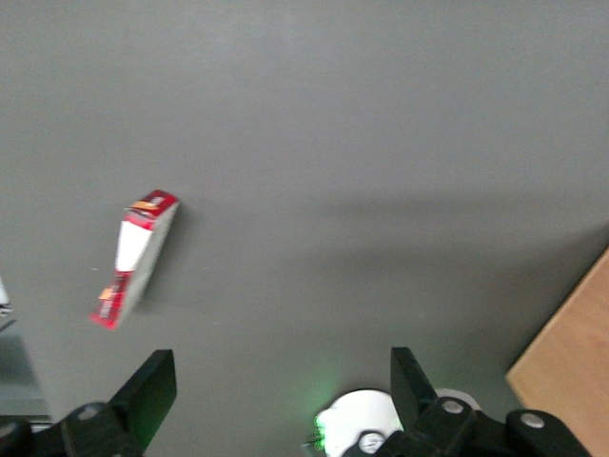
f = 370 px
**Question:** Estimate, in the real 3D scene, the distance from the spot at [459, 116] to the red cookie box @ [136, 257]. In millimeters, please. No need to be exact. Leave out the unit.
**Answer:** 514

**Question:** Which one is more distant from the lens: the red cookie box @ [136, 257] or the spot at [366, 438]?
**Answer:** spot at [366, 438]

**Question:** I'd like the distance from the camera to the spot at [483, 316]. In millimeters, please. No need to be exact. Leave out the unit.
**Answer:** 656

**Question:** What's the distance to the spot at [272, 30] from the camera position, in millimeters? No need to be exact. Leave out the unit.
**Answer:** 514

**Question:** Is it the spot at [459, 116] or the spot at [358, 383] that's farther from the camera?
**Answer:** spot at [358, 383]

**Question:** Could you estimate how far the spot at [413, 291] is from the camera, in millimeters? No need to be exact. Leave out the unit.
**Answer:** 645

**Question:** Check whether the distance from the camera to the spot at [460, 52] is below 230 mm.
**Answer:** No.

